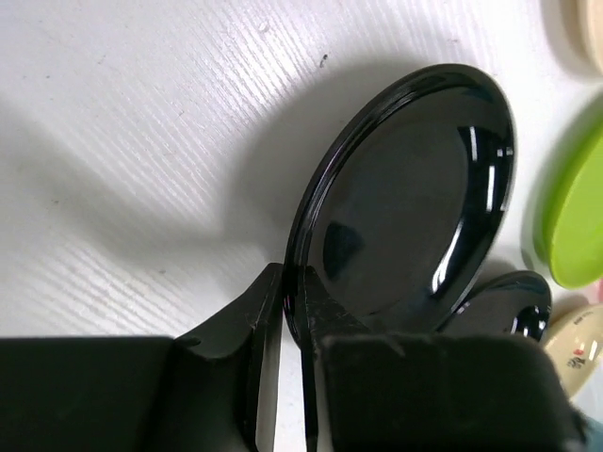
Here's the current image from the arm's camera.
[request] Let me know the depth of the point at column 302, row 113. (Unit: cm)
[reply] 15
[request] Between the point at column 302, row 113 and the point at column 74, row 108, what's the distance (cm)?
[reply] 8
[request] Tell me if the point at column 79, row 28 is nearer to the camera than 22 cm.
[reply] Yes.
